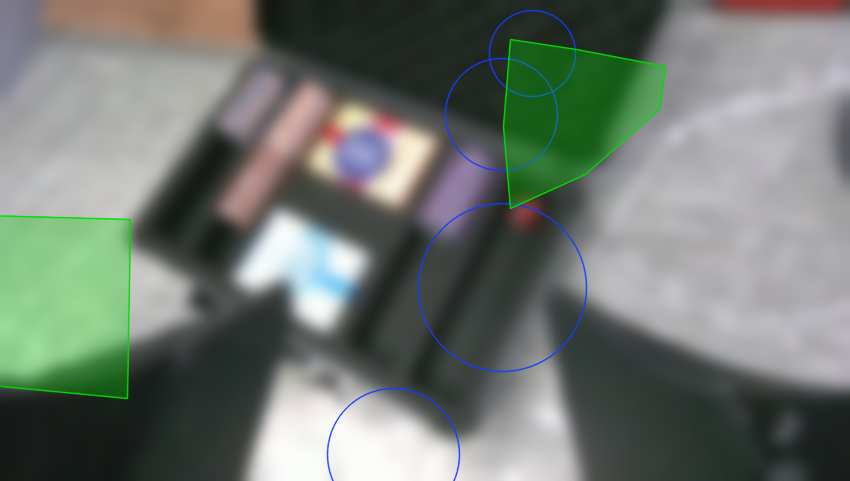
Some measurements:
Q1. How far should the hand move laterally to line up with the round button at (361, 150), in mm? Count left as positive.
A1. 52

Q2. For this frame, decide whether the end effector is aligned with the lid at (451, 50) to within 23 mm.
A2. no

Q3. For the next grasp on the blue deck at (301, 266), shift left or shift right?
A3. left

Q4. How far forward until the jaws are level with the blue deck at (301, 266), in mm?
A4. 113

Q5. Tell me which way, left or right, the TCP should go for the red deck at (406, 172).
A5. left

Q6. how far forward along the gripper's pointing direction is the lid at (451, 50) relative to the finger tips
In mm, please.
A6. 259

